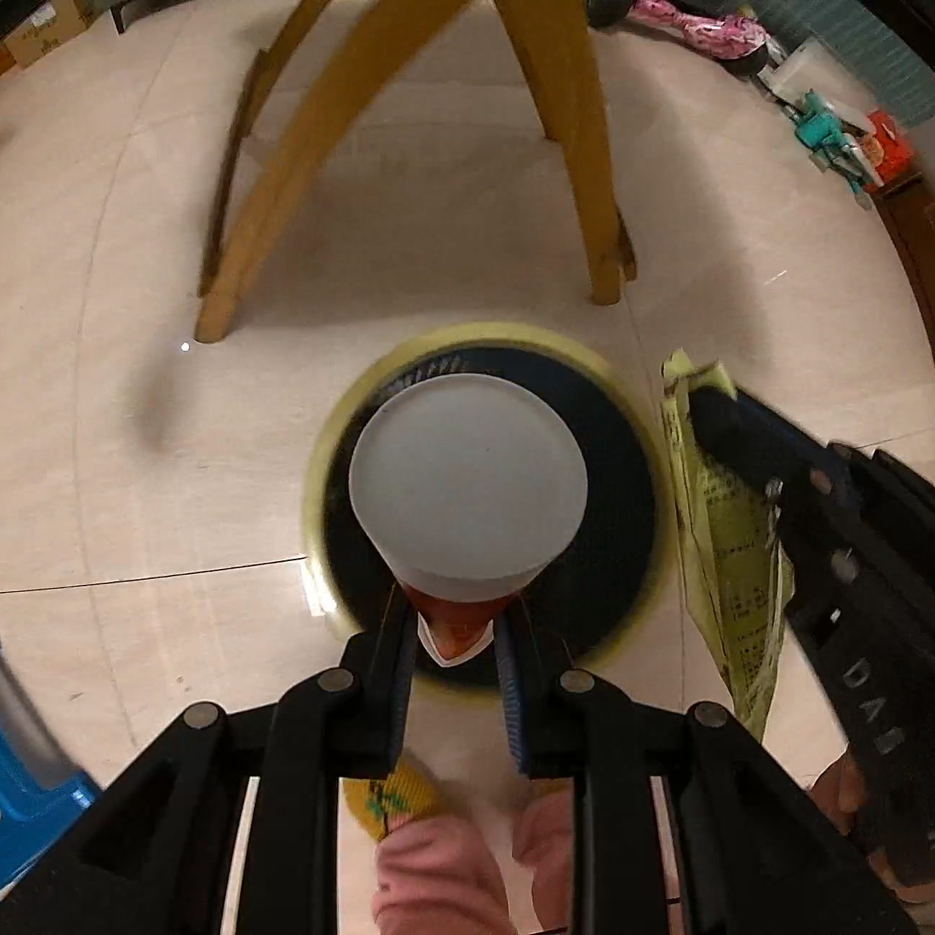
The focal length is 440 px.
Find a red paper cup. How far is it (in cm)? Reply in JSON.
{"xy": [467, 475], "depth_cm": 9.5}
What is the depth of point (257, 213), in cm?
25.0
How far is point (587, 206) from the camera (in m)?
0.307
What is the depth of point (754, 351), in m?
0.574
